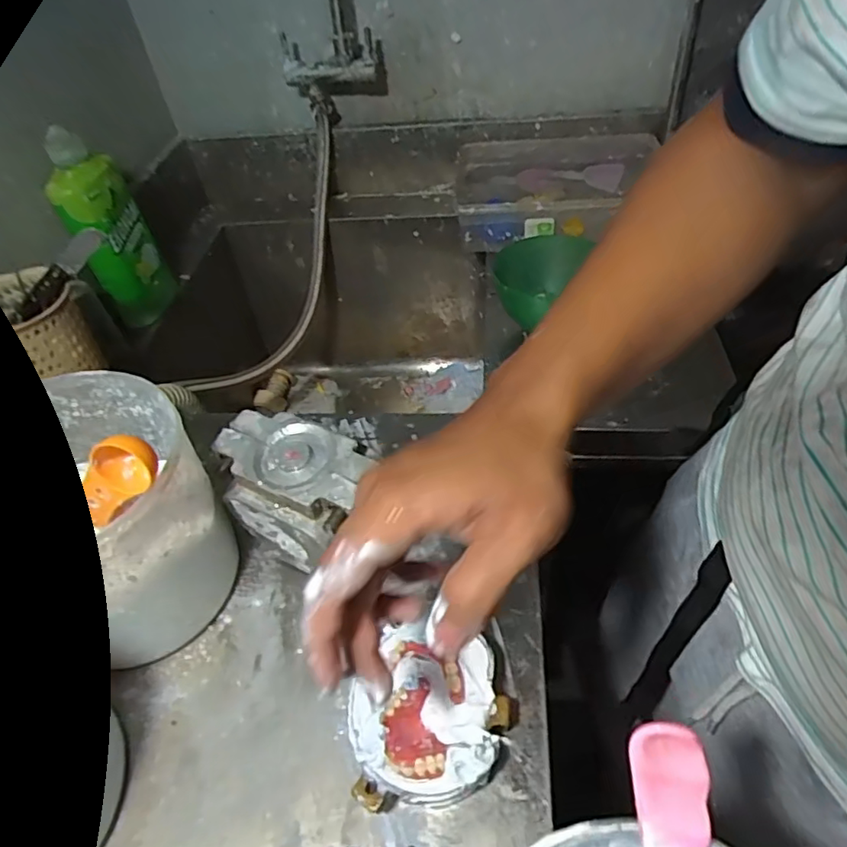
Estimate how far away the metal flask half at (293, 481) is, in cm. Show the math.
Edges: (216, 437), (346, 515)
Physical size ~ 10.8 cm
Size in pixels = sqrt((346 - 216)**2 + (515 - 437)**2) = 152 px
Focal length ~ 570 px
Depth = focal length * physical size / size in pixels = 570 * 10.8 / 152 = 40.5 cm
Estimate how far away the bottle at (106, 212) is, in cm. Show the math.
Edges: (49, 128), (161, 315)
Physical size ~ 24.6 cm
Size in pixels = sqrt((161 - 49)**2 + (315 - 128)**2) = 218 px
Depth = focal length * physical size / size in pixels = 570 * 24.6 / 218 = 64.3 cm
